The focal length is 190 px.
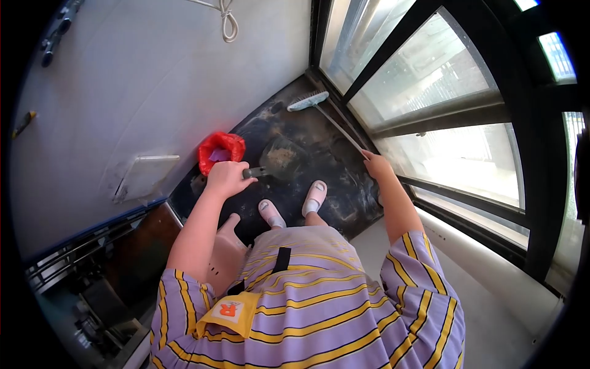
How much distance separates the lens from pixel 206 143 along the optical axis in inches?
40.69

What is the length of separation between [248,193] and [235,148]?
0.470 meters

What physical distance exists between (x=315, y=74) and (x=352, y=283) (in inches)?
46.34

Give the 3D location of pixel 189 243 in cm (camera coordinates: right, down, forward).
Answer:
(-21.4, 12.8, 30.5)

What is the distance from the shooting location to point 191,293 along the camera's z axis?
0.238 metres

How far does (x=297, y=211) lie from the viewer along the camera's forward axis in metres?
1.362

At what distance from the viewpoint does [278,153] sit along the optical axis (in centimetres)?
128.9

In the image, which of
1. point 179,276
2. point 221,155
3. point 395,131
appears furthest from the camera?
point 221,155

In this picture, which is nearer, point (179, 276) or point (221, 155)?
point (179, 276)

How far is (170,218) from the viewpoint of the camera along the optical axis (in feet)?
4.618

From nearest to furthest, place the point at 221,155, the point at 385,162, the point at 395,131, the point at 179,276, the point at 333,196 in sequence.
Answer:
the point at 179,276 < the point at 385,162 < the point at 395,131 < the point at 221,155 < the point at 333,196

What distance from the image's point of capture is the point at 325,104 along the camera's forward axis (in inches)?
47.58

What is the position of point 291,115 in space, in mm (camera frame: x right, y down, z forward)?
(-61, -426, 1280)

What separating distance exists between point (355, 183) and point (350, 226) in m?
0.331

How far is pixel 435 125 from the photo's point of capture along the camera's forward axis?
1.539ft

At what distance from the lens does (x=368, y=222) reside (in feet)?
4.541

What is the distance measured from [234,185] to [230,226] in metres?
0.892

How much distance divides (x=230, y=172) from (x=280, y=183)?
36.16 inches

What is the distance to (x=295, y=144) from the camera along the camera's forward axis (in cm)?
129.1

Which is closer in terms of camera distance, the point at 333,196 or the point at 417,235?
the point at 417,235

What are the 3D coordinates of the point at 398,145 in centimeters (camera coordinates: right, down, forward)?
(56.6, -18.3, 99.2)

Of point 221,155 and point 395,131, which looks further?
point 221,155

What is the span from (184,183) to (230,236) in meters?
0.642
